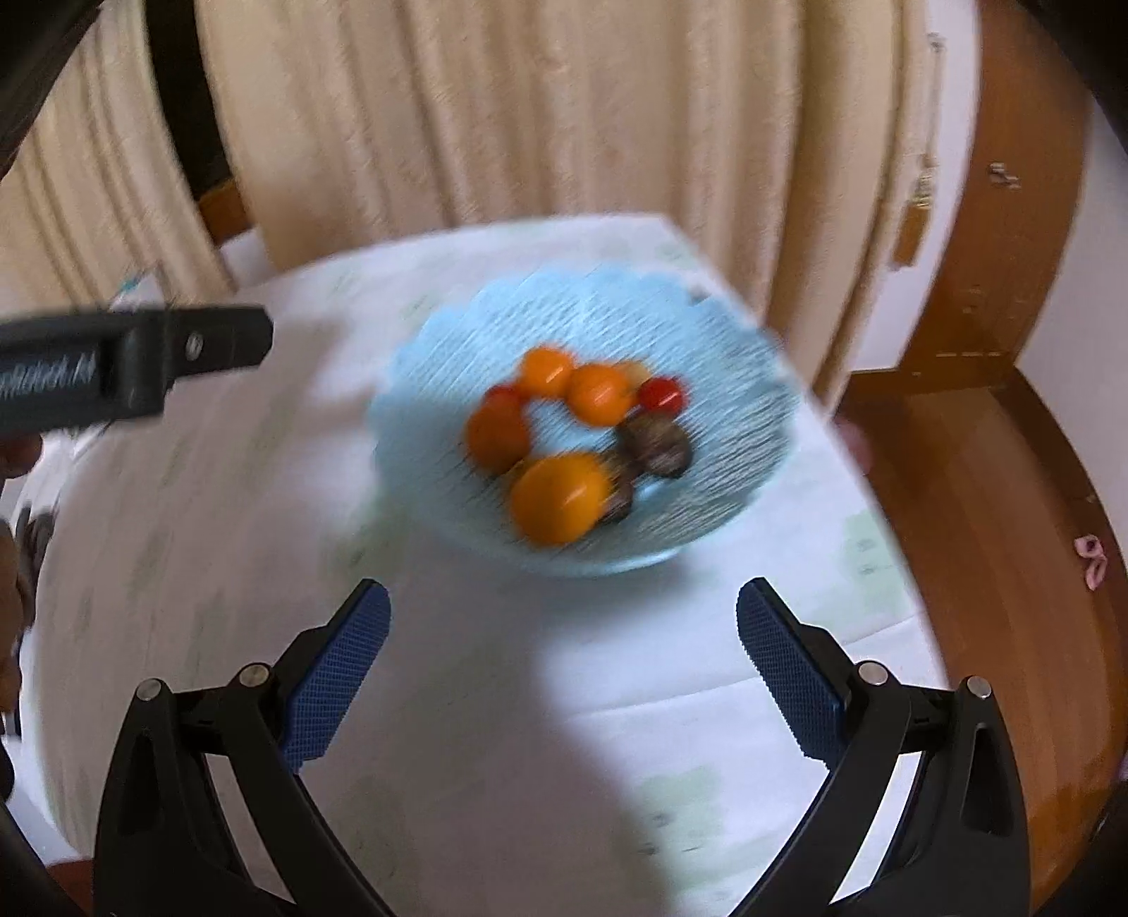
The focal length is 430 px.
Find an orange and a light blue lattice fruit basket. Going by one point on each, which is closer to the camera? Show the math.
Orange: pixel (558, 498), depth ≈ 17.3 cm
Light blue lattice fruit basket: pixel (608, 313), depth ≈ 28.0 cm
Comparison: 17.3 < 28.0
Answer: orange
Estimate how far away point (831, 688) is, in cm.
6.0
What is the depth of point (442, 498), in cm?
19.5
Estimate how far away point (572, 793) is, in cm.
13.8
